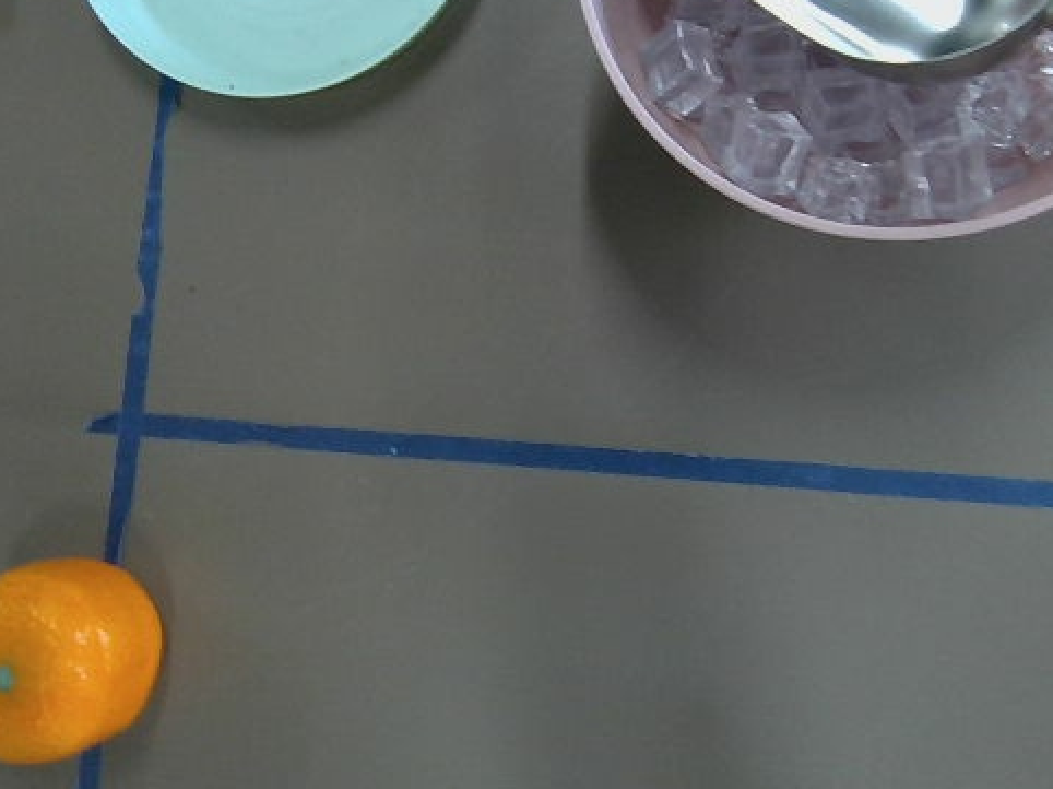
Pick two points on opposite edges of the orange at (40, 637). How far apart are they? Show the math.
True size: about 7.1 cm
Opposite edges: (13, 568), (85, 749)
Apparent size = sqrt((85 - 13)^2 + (749 - 568)^2) = 195 px
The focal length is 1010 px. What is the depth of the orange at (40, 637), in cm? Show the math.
Distance from the camera = focal length * true size / apparent size = 1010 * 7.1 / 195 = 36.8 cm
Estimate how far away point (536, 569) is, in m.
0.398
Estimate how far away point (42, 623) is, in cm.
36.2
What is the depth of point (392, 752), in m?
0.397
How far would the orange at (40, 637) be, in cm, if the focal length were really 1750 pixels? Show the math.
Distance from the camera = focal length * true size / apparent size = 1750 * 7.1 / 195 = 63.7 cm
